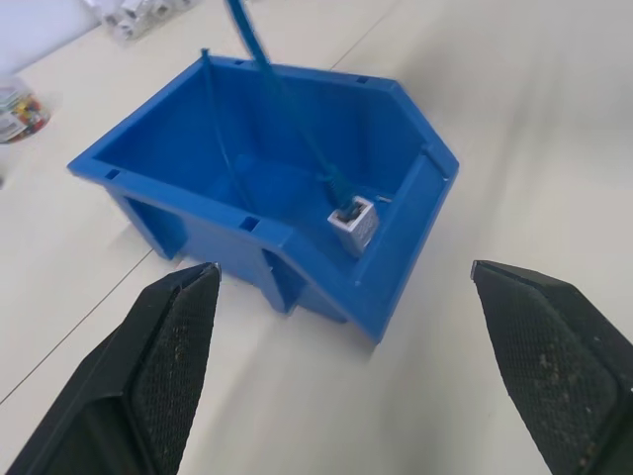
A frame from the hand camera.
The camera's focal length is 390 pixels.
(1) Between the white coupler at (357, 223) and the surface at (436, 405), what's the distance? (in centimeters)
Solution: 9.7 centimetres
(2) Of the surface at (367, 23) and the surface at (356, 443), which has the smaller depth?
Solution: The surface at (356, 443)
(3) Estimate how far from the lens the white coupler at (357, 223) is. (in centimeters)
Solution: 21.1 centimetres
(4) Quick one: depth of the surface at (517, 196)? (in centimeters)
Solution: 25.7 centimetres
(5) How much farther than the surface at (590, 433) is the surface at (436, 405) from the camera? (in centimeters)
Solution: 11.7 centimetres
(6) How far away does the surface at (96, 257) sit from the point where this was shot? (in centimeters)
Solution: 28.5 centimetres
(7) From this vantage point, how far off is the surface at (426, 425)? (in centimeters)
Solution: 17.5 centimetres
